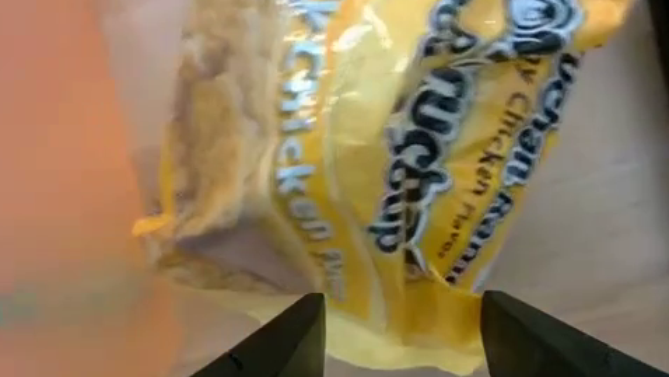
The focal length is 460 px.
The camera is 0.15 m above the work surface.
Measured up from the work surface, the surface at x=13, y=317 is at 0.00 m.
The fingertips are 0.05 m off the work surface.
